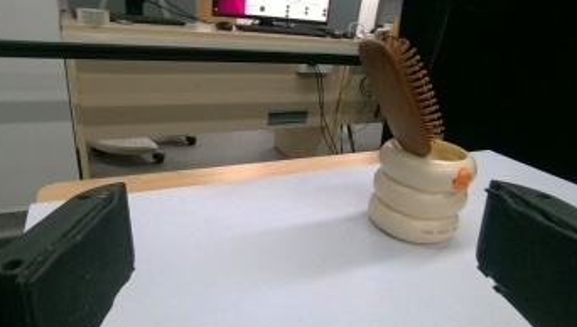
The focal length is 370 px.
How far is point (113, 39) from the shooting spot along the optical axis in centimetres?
121.9

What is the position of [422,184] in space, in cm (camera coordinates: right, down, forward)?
(13.7, 2.2, 38.4)

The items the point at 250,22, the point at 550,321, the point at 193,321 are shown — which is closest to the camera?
the point at 550,321

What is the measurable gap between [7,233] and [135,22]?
0.953 metres

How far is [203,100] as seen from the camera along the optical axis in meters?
1.518

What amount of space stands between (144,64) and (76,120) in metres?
0.321

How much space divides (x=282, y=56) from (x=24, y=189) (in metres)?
1.058

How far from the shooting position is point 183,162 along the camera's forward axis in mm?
1997

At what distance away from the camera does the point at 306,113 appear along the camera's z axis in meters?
1.780

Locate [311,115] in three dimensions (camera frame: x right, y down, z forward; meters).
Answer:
(0.107, -0.232, 1.795)

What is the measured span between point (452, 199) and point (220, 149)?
6.409 feet

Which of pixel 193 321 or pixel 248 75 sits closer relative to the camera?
pixel 193 321

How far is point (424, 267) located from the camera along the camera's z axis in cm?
37.8

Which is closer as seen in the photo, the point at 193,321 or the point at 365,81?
the point at 193,321

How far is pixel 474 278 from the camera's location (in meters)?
0.368

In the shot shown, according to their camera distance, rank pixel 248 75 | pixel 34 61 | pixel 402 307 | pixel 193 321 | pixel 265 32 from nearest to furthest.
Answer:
pixel 193 321
pixel 402 307
pixel 34 61
pixel 248 75
pixel 265 32

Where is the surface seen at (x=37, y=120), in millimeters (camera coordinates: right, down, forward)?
(-875, -151, 1222)

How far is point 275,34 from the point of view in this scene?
1614mm

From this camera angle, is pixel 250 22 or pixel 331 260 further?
pixel 250 22

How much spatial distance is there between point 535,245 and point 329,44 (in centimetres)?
168.4

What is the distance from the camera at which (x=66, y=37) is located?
1.157 m

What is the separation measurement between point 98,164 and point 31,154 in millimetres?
602

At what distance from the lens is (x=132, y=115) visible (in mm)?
1410
